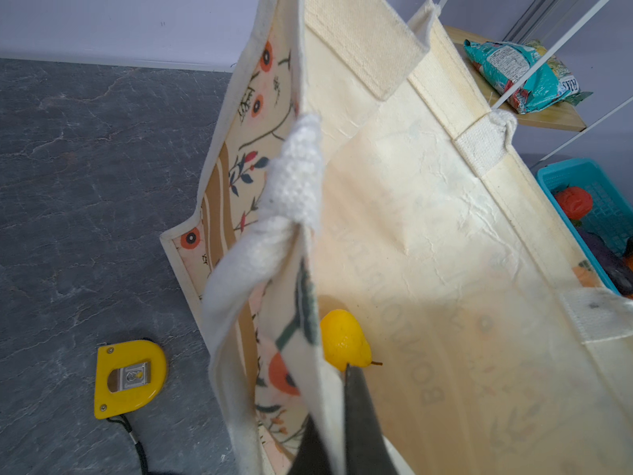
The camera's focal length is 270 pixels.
Question: What is the depth value of the point at (136, 370)?
1) 17.7 in
2) 10.3 in
Answer: 2

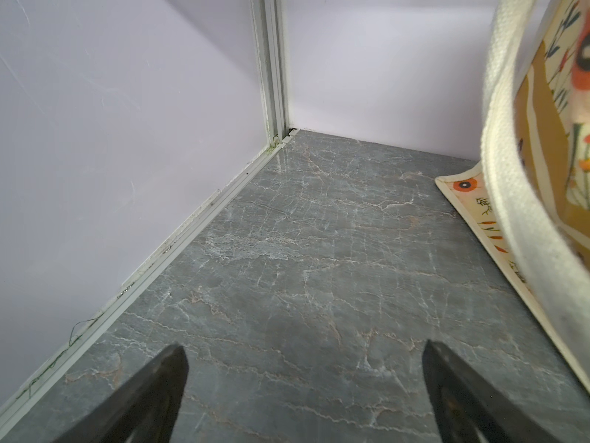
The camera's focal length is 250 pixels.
Question: What is the depth value of the point at (406, 67)?
1) 13.9 in
2) 26.1 in
Answer: 1

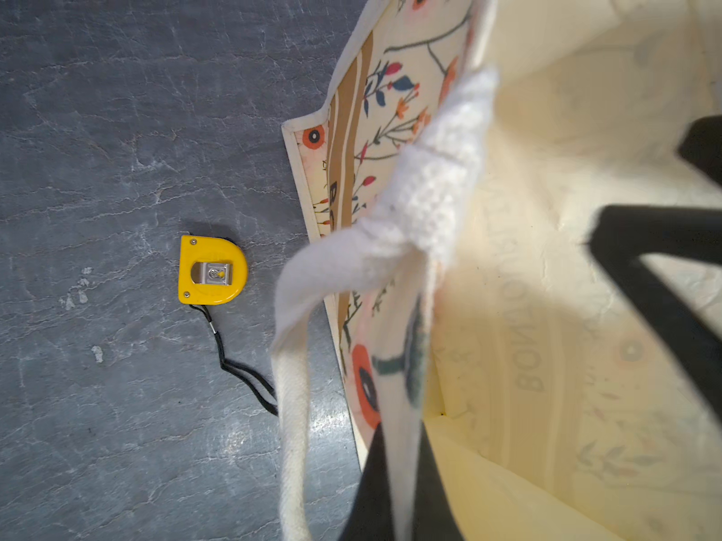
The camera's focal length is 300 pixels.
Question: What is the depth value of the point at (187, 232)?
1) 1.9 in
2) 3.5 in
3) 6.5 in
4) 12.1 in
Answer: 4

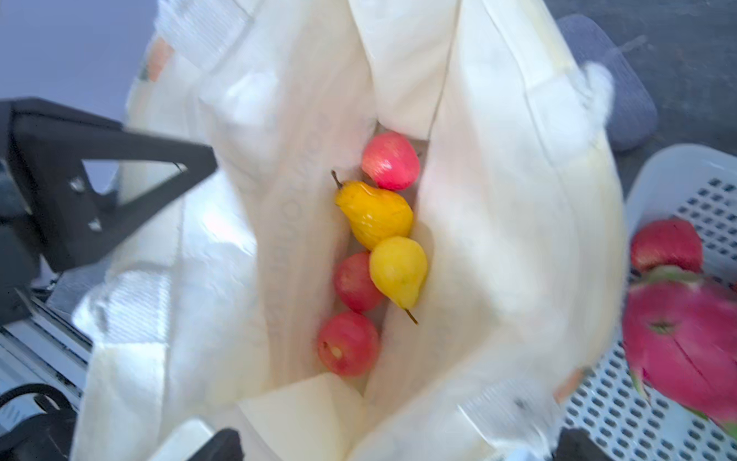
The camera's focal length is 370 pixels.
Question: What is the depth value of the point at (646, 218)?
1) 7.4 in
2) 37.3 in
3) 21.8 in
4) 12.7 in
Answer: 4

